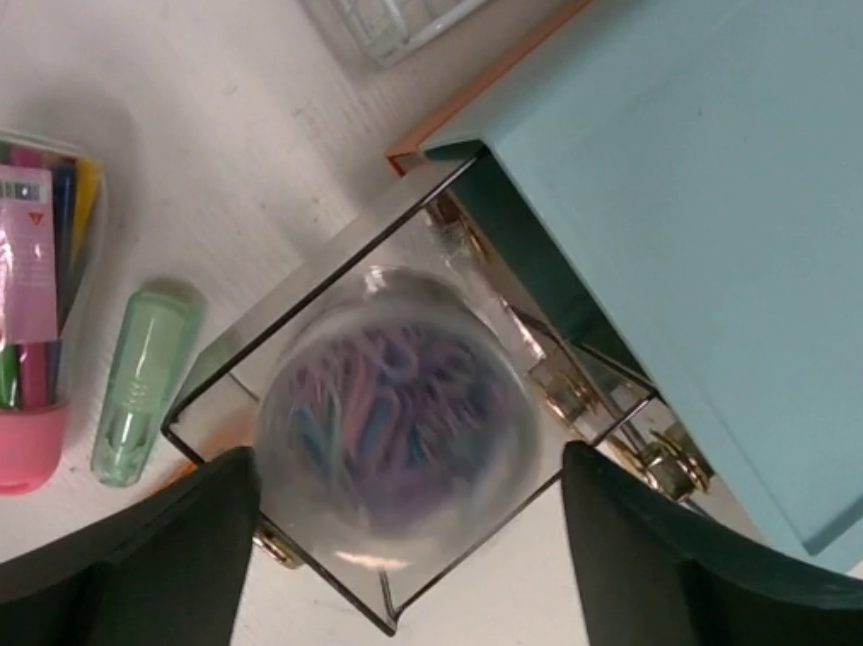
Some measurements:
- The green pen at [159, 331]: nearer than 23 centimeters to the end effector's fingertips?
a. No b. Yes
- b.
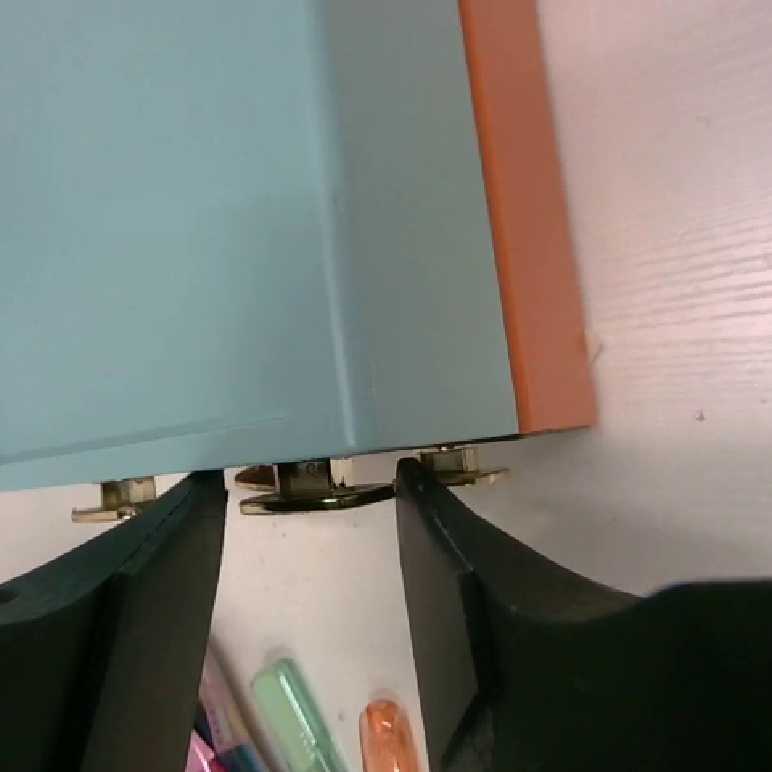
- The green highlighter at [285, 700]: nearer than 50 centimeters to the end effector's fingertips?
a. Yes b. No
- a.
